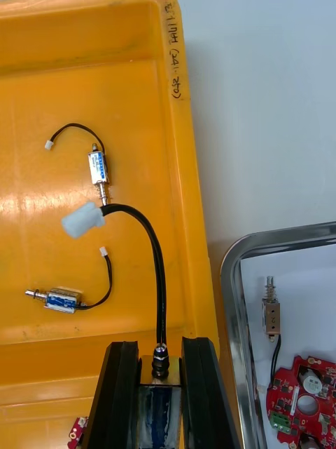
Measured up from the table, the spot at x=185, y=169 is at 6.7 centimeters.
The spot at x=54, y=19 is 6.3 centimeters above the table.
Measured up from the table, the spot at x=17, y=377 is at 5.5 centimeters.
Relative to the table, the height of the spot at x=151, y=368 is 17.5 centimeters.
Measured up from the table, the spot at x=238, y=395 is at 1.9 centimeters.
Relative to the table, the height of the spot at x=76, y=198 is 0.0 centimeters.
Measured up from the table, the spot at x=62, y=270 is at 0.0 centimeters.
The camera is 27.2 centimeters above the table.
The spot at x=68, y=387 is 6.4 centimeters above the table.
